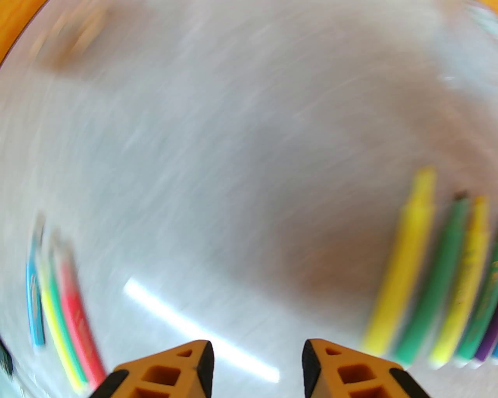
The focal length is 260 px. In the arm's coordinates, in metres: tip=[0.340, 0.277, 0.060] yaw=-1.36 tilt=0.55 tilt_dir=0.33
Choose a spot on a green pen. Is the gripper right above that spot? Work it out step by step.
Green pen: at (436, 288)
Spot straight below the gripper: (262, 304)
Gap right in the picture ≈ 0.106 m
Gap up in the picture ≈ 0.005 m
Picture right, in the arm's axes = (cos(yaw), sin(yaw)) = (cos(-1.36), sin(-1.36)) = (0.209, -0.978)
Picture up, in the arm's axes = (-sin(yaw), cos(yaw)) = (0.978, 0.209)
Move = gap right · picture right + gap up · picture up = 0.106 · (0.209, -0.978) + 0.005 · (0.978, 0.209) = (0.027, -0.103) m
Goal = tip + move = (0.340, 0.277) + (0.027, -0.103) = (0.367, 0.174) m
Length of the move = √(0.027² + (-0.103)²) = 0.106 m
Lined up (within 0.02 m)? 0.106 ≥ 0.02, so no
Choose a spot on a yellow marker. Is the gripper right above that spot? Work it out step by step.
Yellow marker: at (414, 228)
Spot straight below the gripper: (262, 304)
Gap right in the picture ≈ 0.088 m
Gap up in the picture ≈ 0.042 m
Picture right, in the arm's axes = (cos(yaw), sin(yaw)) = (cos(-1.36), sin(-1.36)) = (0.209, -0.978)
Picture up, in the arm's axes = (-sin(yaw), cos(yaw)) = (0.978, 0.209)
Move = gap right · picture right + gap up · picture up = 0.088 · (0.209, -0.978) + 0.042 · (0.978, 0.209) = (0.059, -0.077) m
Goal = tip + move = (0.340, 0.277) + (0.059, -0.077) = (0.399, 0.200) m
Length of the move = √(0.059² + (-0.077)²) = 0.097 m
Lined up (within 0.02 m)? 0.097 ≥ 0.02, so no
